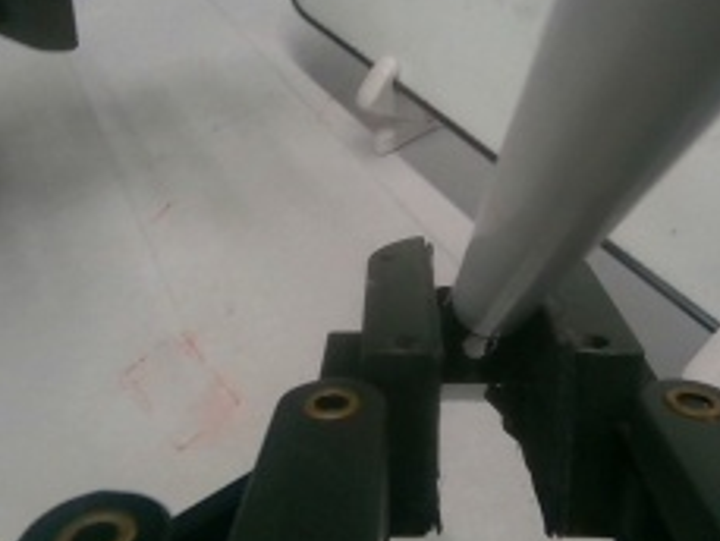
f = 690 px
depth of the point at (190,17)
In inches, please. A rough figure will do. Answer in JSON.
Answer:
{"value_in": 17}
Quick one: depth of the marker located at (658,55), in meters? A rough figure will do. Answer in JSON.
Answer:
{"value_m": 0.04}
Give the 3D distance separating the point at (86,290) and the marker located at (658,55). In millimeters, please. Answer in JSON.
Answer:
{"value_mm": 275}
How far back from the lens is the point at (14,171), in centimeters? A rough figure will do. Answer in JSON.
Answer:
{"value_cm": 35}
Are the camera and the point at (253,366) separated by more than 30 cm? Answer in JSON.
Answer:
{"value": false}
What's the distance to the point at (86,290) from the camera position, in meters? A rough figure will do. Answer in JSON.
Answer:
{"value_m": 0.28}
